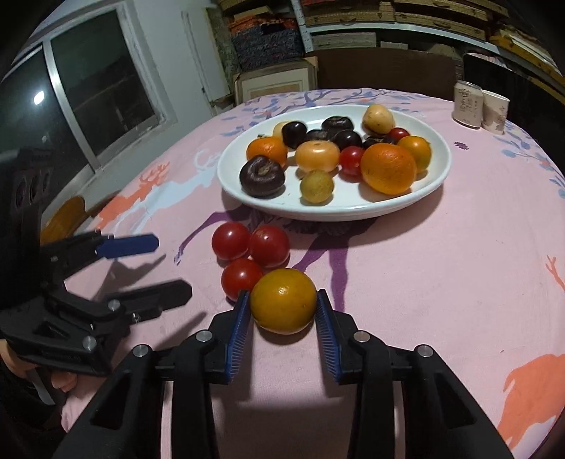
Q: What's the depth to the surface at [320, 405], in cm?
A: It's about 9.1 cm away.
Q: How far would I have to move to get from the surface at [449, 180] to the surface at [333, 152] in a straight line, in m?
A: Best guess: 0.133 m.
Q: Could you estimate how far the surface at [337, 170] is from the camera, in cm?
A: Maybe 20.9 cm.
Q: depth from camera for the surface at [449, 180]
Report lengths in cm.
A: Estimated at 17.8 cm.
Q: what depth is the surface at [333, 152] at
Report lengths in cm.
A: The camera is 18.9 cm from the surface at [333, 152].
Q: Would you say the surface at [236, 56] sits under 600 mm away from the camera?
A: No.
